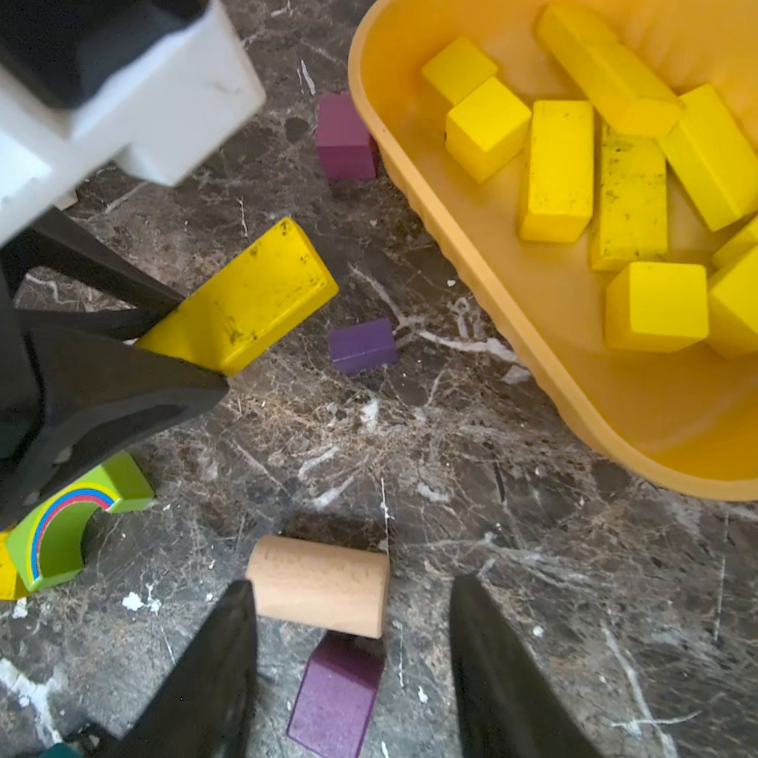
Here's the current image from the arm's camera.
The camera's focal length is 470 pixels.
range to the wooden cylinder (millimeters):
197
true length of the wooden cylinder (millimeters):
61
